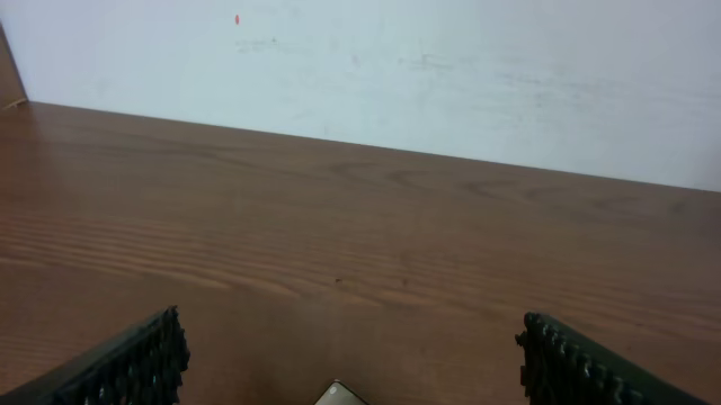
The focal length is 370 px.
Is point (x=311, y=375) further away from the camera than point (x=704, y=233)? Return a boolean.
Answer: False
Estimate the camera's range to point (x=326, y=145). Round it.
Answer: 60 centimetres from the camera.
What depth would a depth sensor at the camera report for point (x=303, y=173)? Round it.
Answer: The depth is 51 centimetres.
Depth of point (x=599, y=335) from the viewer? Round it.
Answer: Estimated at 32 centimetres.
